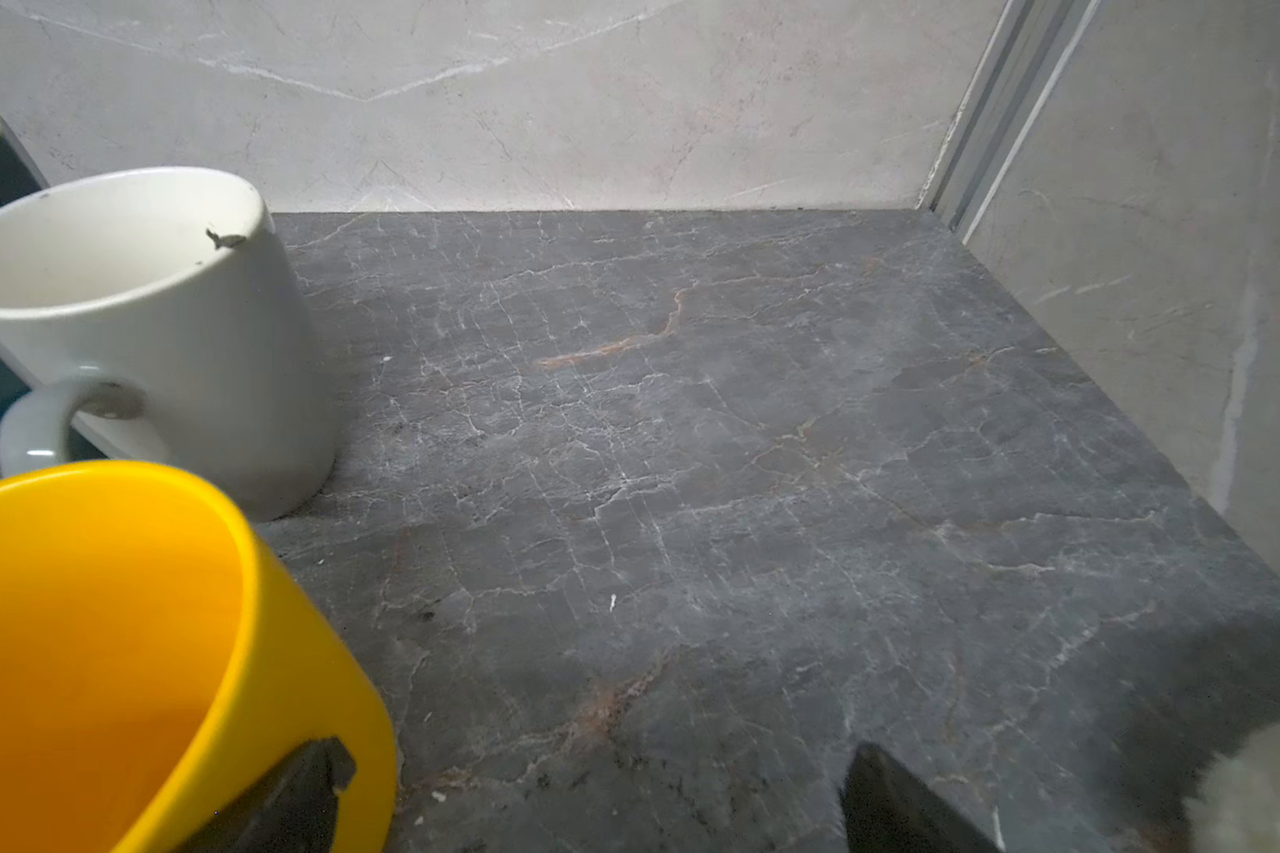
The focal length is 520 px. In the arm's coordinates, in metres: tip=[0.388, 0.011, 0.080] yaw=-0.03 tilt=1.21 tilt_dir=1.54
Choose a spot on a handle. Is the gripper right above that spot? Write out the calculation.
Handle: at (35, 422)
Going straight down, the gripper lands at: (593, 846)
Error right in the picture ≈ -0.134 m
Error up in the picture ≈ 0.062 m
Picture right, in the arm's axes = (cos(yaw), sin(yaw)) = (cos(-0.03), sin(-0.03)) = (1.000, -0.030)
Picture up, in the arm's axes = (-sin(yaw), cos(yaw)) = (0.030, 1.000)
Move = error right × picture right + error up × picture up = -0.134 × (1.000, -0.030) + 0.062 × (0.030, 1.000) = (-0.132, 0.066) m
Goal = tip + move = (0.388, 0.011) + (-0.132, 0.066) = (0.256, 0.077) m
Length of the move = √((-0.132)² + 0.066²) = 0.148 m
Lined up (within 0.02 m)? 0.148 ≥ 0.02, so no
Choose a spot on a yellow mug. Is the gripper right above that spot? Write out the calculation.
Yellow mug: at (113, 662)
Going straight down, the gripper lands at: (593, 846)
Error right in the picture ≈ -0.108 m
Error up in the picture ≈ 0.021 m
Picture right, in the arm's axes = (cos(yaw), sin(yaw)) = (cos(-0.03), sin(-0.03)) = (1.000, -0.030)
Picture up, in the arm's axes = (-sin(yaw), cos(yaw)) = (0.030, 1.000)
Move = error right × picture right + error up × picture up = -0.108 × (1.000, -0.030) + 0.021 × (0.030, 1.000) = (-0.107, 0.024) m
Goal = tip + move = (0.388, 0.011) + (-0.107, 0.024) = (0.281, 0.035) m
Length of the move = √((-0.107)² + 0.024²) = 0.110 m
Lined up (within 0.02 m)? 0.110 ≥ 0.02, so no
